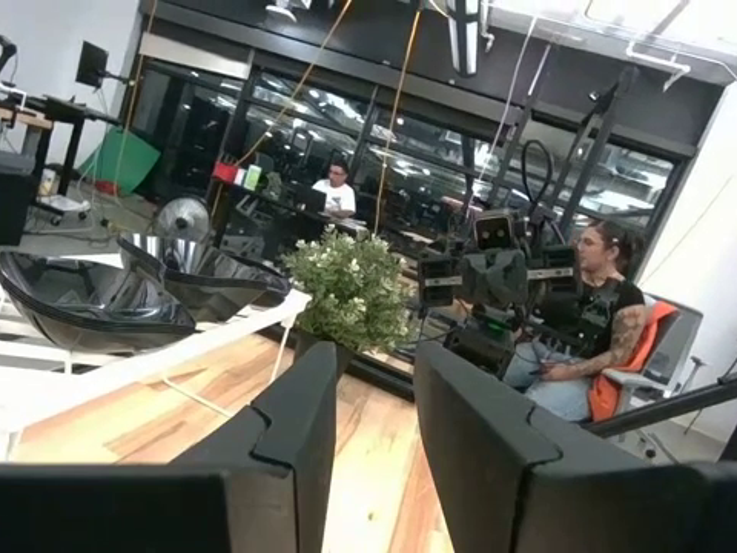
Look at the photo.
For the surface at (306, 529) and the surface at (267, 91), which is farther from the camera?
the surface at (267, 91)
Is the surface at (278, 48) less than 3 meters from the camera? (Y/N)
N
Guess how far the surface at (380, 492) is from the lens.
approximately 0.51 meters
Is the surface at (553, 394) at less than 2.9 meters from the camera? (Y/N)
Y
Camera-to-surface at (366, 158) range?
approximately 4.41 meters
Give the depth of the surface at (304, 142) relative to the camera.
approximately 4.49 meters
Any idea how far the surface at (366, 158) is from the surface at (304, 142)?
approximately 0.59 meters
What's the straight distance from the surface at (306, 529) over to the surface at (380, 492)?
approximately 0.48 meters
